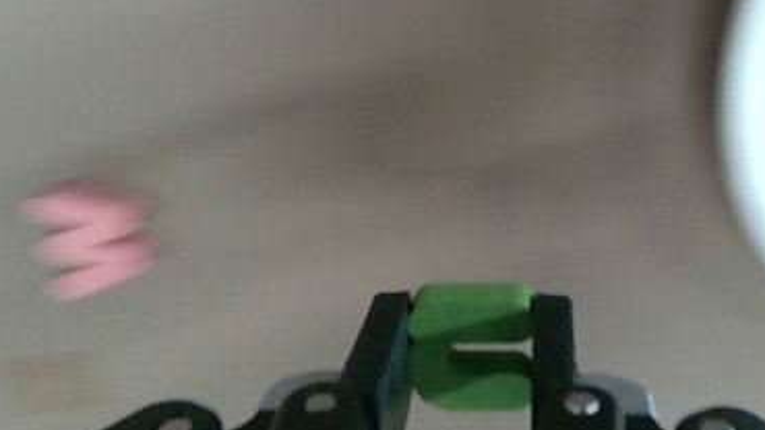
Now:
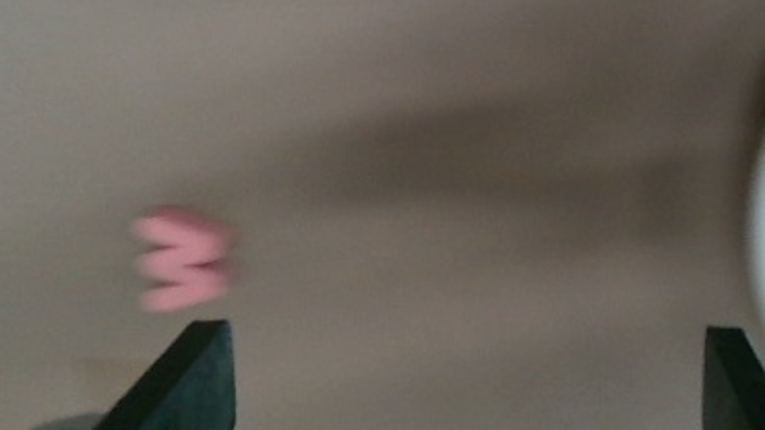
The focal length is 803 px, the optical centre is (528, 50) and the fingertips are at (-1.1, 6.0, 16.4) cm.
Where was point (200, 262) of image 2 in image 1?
[114, 238]
